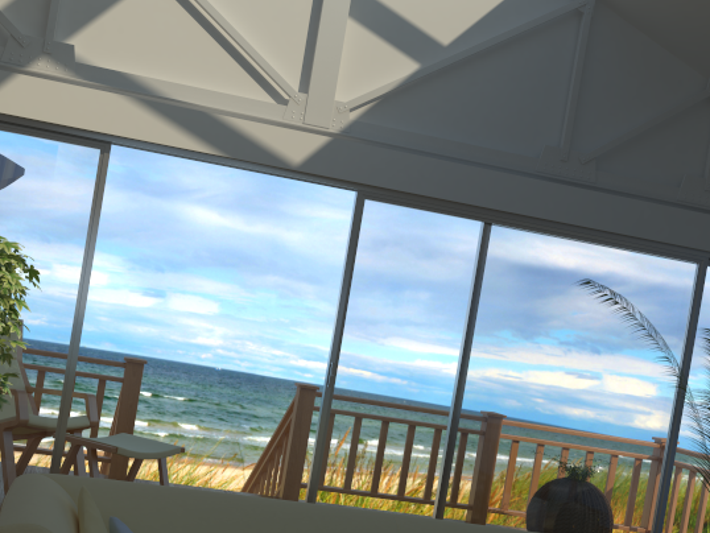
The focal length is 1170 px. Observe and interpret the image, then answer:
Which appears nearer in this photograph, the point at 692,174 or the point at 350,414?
the point at 350,414

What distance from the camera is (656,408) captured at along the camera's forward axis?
21.5ft

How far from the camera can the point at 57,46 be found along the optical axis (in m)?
5.81

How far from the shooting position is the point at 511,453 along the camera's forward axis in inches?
250

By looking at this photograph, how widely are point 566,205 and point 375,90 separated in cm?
121

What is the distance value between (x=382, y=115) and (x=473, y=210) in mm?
696

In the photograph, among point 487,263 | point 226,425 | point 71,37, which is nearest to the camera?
point 71,37

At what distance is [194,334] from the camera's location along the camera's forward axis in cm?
1253

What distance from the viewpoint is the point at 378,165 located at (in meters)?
6.12

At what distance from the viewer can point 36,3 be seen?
584 cm

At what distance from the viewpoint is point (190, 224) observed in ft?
41.2

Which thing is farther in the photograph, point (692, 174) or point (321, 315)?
point (321, 315)

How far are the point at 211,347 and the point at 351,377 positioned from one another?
21.7 feet

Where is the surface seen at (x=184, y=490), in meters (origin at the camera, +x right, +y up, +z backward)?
(-0.54, -0.71, -3.65)

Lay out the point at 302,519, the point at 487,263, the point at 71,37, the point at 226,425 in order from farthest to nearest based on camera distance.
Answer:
the point at 226,425 → the point at 487,263 → the point at 71,37 → the point at 302,519

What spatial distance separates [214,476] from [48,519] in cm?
979

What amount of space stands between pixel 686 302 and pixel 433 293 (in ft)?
4.89

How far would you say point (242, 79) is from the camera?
6071 mm

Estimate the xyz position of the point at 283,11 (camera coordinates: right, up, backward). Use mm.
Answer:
(-369, 1303, -6125)

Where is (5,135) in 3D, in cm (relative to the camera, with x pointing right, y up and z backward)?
(-172, 64, -582)

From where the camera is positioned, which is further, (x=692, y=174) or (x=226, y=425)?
(x=226, y=425)

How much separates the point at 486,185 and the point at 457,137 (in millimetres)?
307

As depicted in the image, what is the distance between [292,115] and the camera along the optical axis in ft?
19.9
